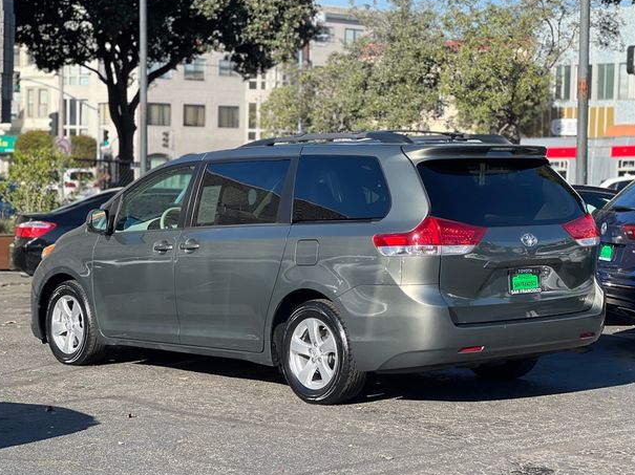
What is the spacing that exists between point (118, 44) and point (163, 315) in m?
26.8

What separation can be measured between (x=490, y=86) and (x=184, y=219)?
1527 inches

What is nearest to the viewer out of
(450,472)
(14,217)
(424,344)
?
(450,472)

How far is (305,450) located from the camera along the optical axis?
6.99 meters

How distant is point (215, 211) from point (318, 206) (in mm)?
1057

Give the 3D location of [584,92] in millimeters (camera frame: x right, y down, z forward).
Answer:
(4153, -2256, 19588)

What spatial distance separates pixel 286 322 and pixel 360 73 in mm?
45956

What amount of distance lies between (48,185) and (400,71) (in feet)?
97.2

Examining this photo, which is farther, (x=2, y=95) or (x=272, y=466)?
(x=2, y=95)

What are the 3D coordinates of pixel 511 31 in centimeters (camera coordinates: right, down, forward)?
(699, -741, 4530)

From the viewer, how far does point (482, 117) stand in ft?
155

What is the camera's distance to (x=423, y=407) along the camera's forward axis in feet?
27.3

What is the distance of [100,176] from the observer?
27.4 metres

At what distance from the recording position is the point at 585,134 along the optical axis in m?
20.0

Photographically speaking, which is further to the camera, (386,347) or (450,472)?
(386,347)

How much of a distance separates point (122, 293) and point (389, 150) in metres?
2.70

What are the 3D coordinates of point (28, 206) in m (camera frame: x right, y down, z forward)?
(-4.90, -0.53, 21.38)

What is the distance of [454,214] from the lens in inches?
313

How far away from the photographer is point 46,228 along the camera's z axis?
1592 centimetres

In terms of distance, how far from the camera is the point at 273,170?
28.9 ft

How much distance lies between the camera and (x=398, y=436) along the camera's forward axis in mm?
7363

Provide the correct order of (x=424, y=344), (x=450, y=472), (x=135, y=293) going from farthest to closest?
(x=135, y=293) → (x=424, y=344) → (x=450, y=472)

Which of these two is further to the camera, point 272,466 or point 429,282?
point 429,282
